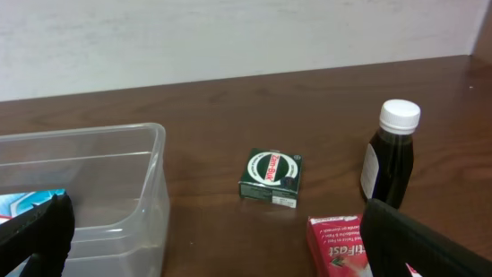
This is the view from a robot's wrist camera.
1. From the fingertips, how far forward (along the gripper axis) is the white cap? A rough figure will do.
around 15 cm
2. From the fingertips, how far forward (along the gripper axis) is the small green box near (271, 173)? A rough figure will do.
around 19 cm
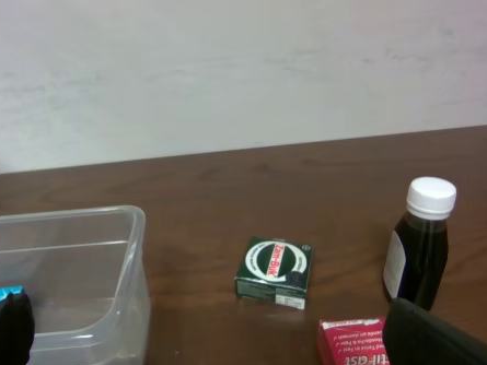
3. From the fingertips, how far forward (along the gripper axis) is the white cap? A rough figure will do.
around 15 cm
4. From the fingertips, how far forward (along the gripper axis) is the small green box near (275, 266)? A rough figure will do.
around 20 cm
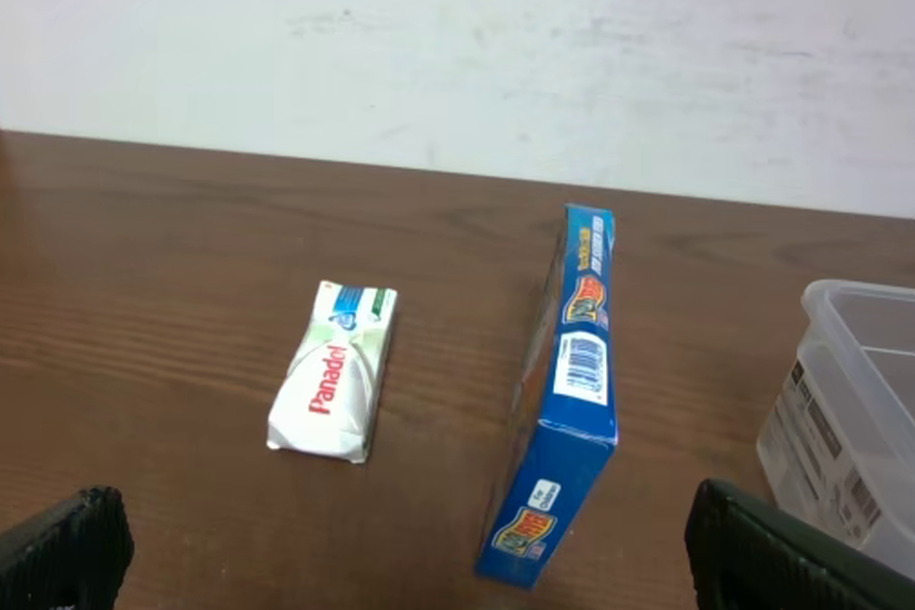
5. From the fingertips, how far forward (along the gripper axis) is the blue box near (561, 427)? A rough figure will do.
around 8 cm
